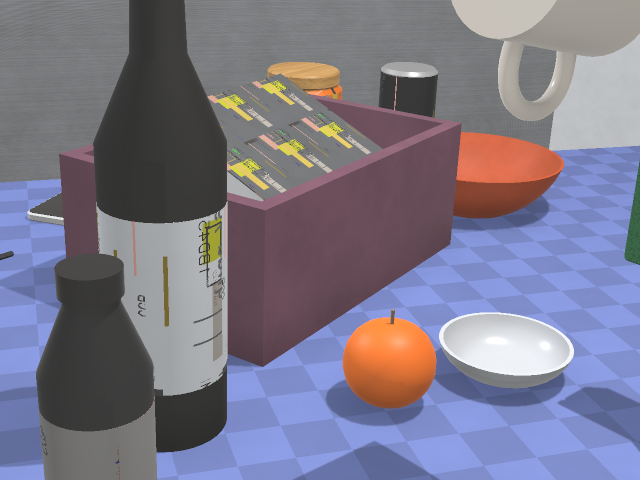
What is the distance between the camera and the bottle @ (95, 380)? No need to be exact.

approximately 0.42 metres

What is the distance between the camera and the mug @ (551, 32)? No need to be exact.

approximately 0.44 metres

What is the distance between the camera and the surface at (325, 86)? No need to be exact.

approximately 0.98 metres

